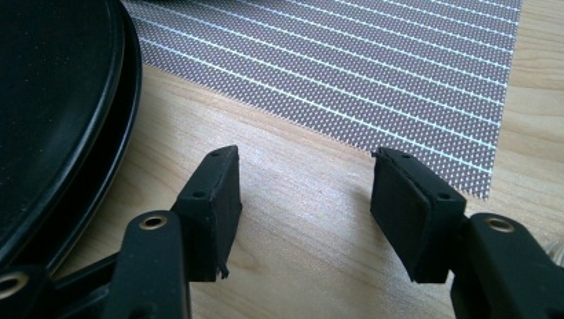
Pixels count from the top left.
Along the viewing direction, how far away is the point at (213, 237)? 6.9 centimeters.
Depth comparison between the point at (290, 18) and the point at (531, 157): which is farther? The point at (290, 18).
The point at (290, 18) to the point at (531, 157), how far? 12.9 centimeters.
Would the point at (417, 260) be farther from the viewpoint than the point at (150, 40)? No.
Find the distance between the point at (400, 194) and the camera. 7.7 centimeters.
